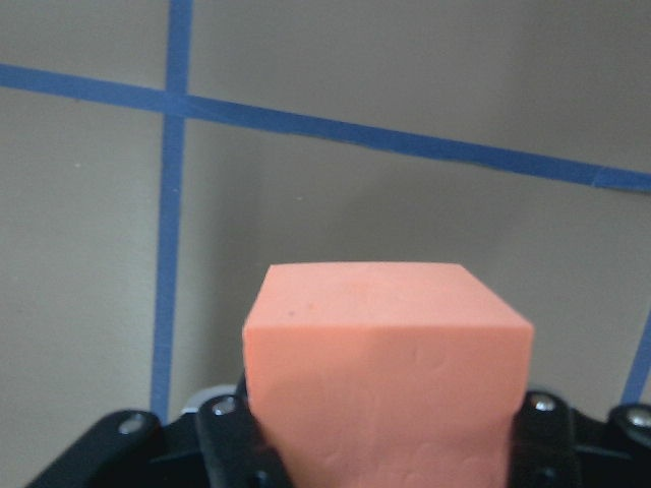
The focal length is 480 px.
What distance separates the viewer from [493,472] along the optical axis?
0.08 metres

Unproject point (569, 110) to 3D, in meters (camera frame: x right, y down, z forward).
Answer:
(0.106, -0.060, 0.213)

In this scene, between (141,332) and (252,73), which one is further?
(141,332)

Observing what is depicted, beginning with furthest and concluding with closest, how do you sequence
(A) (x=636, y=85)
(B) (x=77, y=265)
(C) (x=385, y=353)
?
1. (B) (x=77, y=265)
2. (A) (x=636, y=85)
3. (C) (x=385, y=353)

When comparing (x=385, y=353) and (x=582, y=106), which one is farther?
(x=582, y=106)

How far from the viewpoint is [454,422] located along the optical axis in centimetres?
10.9

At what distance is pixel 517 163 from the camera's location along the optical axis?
0.717 feet

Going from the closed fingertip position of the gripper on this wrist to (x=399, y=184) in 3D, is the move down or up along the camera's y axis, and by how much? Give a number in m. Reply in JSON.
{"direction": "up", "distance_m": 0.066}

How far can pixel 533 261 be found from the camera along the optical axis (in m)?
0.23

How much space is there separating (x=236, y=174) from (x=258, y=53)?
0.05m

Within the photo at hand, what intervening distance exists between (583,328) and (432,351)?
16.9 cm

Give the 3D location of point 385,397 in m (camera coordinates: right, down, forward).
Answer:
(0.011, 0.035, 0.106)

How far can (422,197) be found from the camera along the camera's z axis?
0.732 feet

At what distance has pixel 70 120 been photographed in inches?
8.56

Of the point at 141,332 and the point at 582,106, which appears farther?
the point at 141,332

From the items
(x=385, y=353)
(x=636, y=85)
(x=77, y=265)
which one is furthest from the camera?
(x=77, y=265)

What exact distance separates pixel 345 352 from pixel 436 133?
5.60 inches

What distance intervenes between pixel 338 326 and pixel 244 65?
15.0cm

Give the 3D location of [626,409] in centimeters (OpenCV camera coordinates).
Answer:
(6.5, 3.7, 10.5)

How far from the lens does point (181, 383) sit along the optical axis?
0.811 ft

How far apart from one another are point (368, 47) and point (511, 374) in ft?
0.51

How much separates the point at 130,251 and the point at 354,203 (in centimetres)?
11.1

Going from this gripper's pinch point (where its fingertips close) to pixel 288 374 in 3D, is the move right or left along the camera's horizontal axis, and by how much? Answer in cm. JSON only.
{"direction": "left", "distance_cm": 2.1}

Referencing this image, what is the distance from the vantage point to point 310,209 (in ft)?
0.74

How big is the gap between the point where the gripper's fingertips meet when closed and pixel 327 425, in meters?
0.05

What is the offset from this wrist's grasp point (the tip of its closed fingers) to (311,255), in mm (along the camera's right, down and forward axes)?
(-22, -32, 71)

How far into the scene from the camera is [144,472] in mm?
89
